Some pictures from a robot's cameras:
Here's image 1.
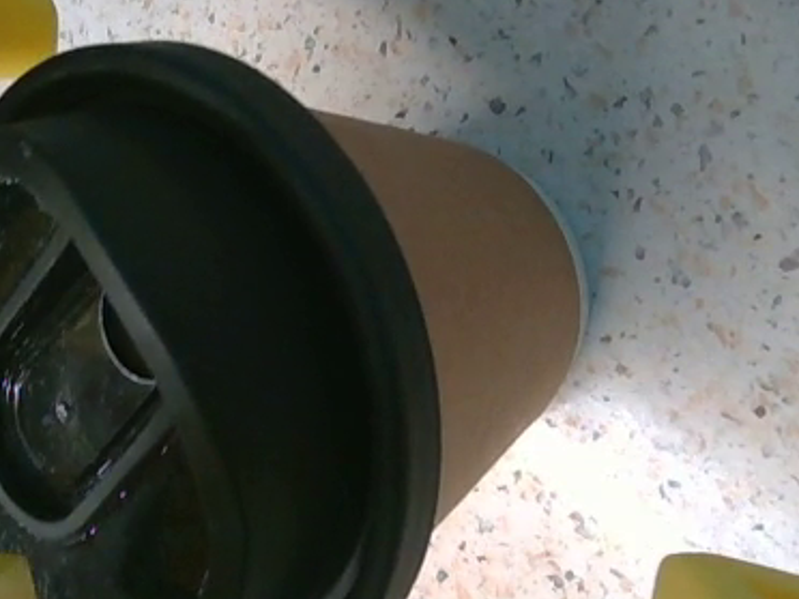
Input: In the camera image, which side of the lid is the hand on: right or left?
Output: right
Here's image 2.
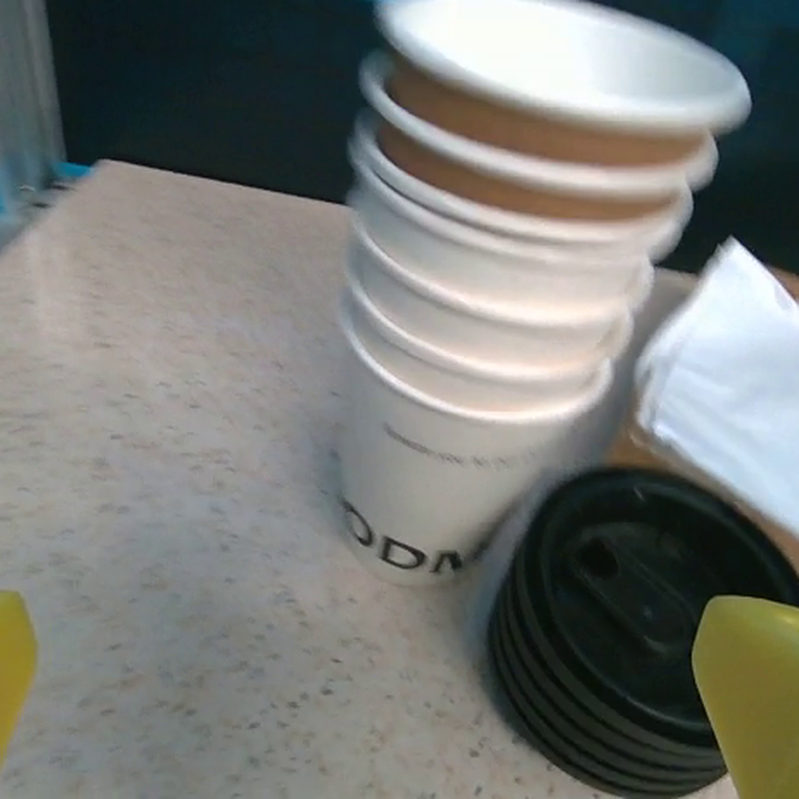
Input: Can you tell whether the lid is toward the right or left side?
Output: right
